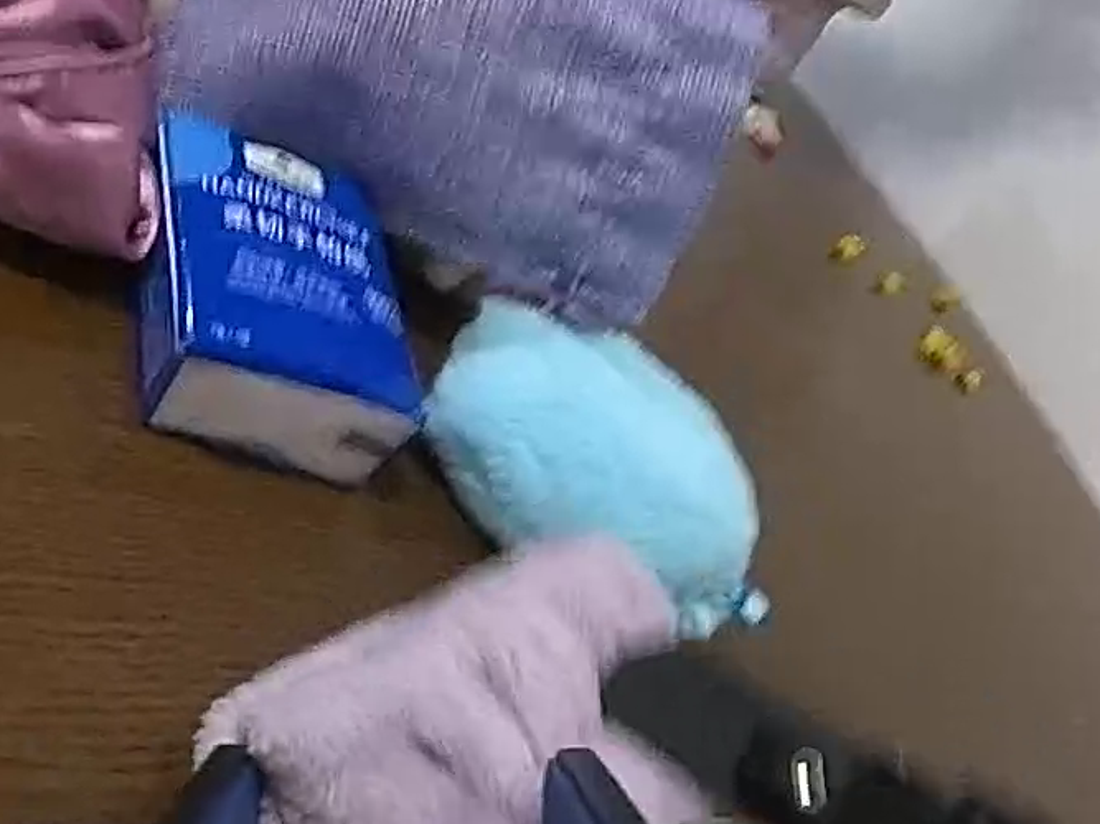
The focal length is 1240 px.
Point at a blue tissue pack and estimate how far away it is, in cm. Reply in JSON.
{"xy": [269, 299], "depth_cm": 22.9}
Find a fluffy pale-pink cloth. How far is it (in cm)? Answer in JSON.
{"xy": [418, 777], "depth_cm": 15.3}
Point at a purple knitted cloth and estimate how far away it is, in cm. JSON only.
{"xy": [467, 51], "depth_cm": 26.0}
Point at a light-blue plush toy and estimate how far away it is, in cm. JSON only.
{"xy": [591, 447], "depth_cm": 25.8}
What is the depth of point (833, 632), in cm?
34.9
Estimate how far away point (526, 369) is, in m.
0.264
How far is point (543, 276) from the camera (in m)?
0.289
